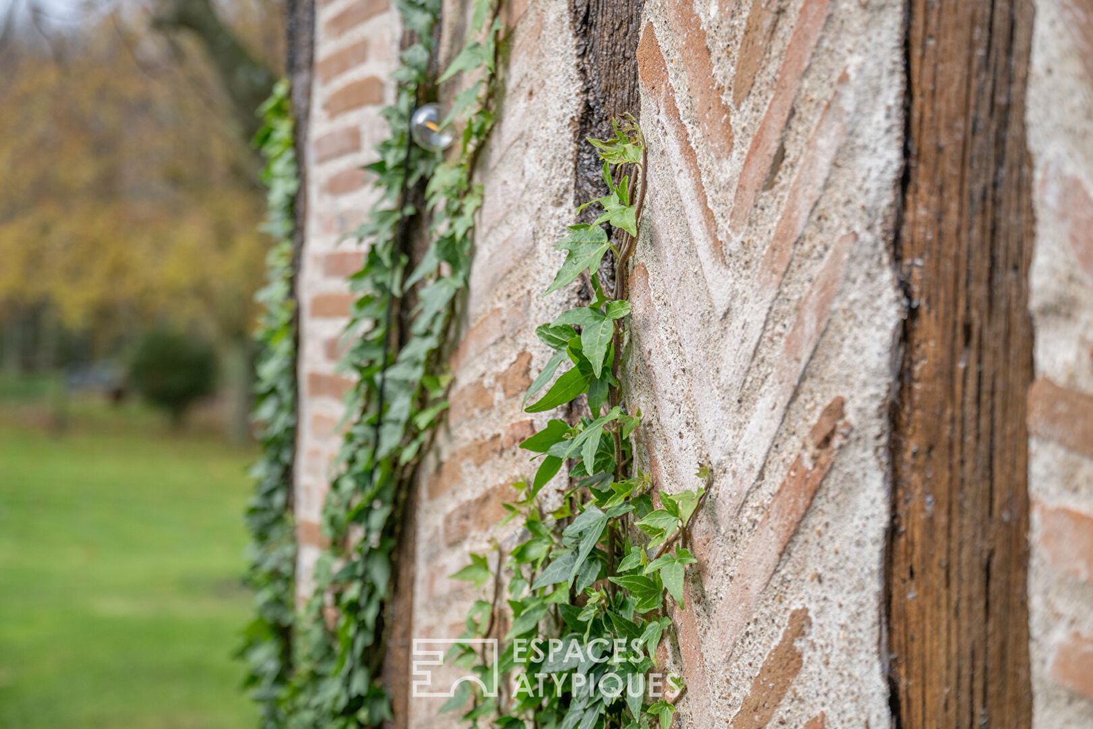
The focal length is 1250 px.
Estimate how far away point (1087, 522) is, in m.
0.585
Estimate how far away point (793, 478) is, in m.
0.660
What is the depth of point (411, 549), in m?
1.021
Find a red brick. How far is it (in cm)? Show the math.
Location: (785, 377)
Edges: (722, 522), (848, 233)
Size in pixels = √((848 − 722)² + (522 − 233)²) = 315 px
Physical size ≈ 16.7 cm
Distance = focal length × physical size / size in pixels = 1250 × 16.7 / 315 = 66.3 cm
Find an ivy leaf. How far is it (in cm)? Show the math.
Location: (587, 533)
Edges: (569, 578), (595, 506)
Size in pixels = √((595 − 569)² + (578 − 506)²) = 77 px
Physical size ≈ 4.6 cm
Distance = focal length × physical size / size in pixels = 1250 × 4.6 / 77 = 74.7 cm
